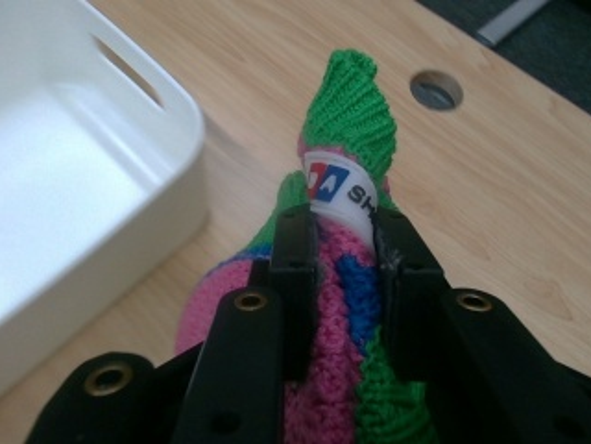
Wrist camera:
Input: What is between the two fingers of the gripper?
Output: A colorful knitted item
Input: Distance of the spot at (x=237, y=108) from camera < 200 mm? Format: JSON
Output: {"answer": false}
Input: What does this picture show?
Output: A black robot gripper is closed around a colorful knitted item on a wooden surface, with a white bin nearby.
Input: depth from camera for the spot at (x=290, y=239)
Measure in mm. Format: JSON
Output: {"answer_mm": 87}
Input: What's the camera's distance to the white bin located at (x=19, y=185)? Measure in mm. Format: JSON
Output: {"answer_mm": 291}
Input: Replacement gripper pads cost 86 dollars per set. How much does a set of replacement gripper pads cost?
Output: 86 dollars
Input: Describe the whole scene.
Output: A black two-fingered gripper holds a knitted item in pink, green and blue, with a printed white band around part of it. It is above a light wood-look tabletop that has a round hole in it. A white plastic bin stands on the left, and a bit of dark floor shows in the top right corner.
